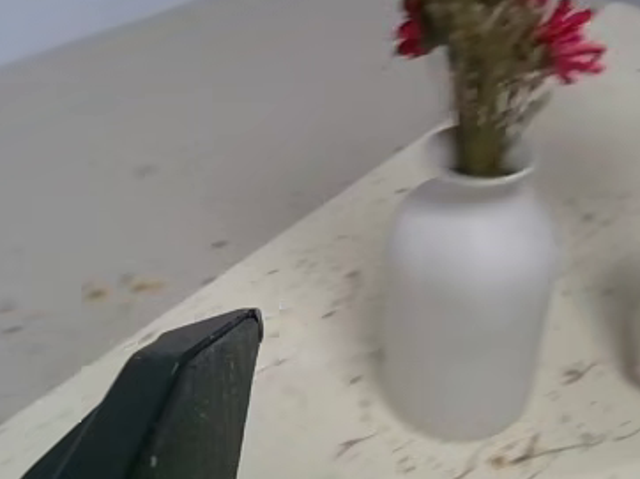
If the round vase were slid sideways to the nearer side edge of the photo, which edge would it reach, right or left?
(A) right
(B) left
(A)
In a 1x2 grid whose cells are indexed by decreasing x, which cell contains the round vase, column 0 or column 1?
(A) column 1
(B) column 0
(B)
